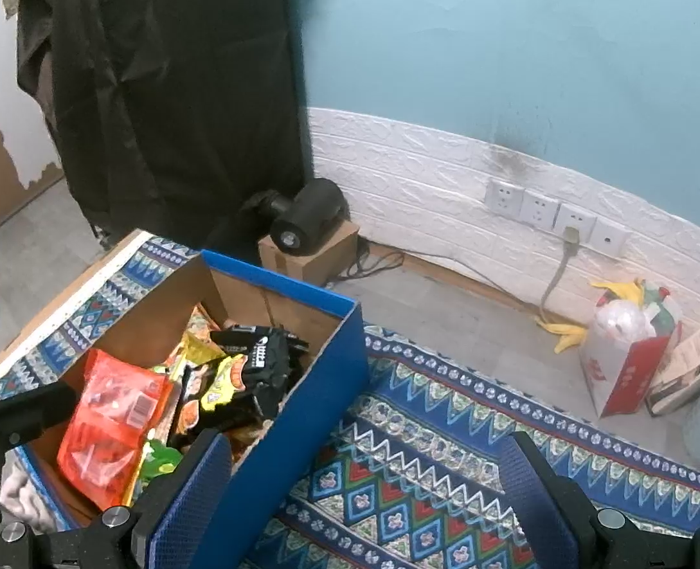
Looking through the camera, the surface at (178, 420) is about 282 millimetres away.
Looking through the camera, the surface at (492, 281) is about 997 millimetres away.
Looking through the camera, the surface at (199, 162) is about 793 millimetres away.
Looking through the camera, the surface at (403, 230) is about 1071 millimetres away.
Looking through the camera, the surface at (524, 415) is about 365 millimetres away.
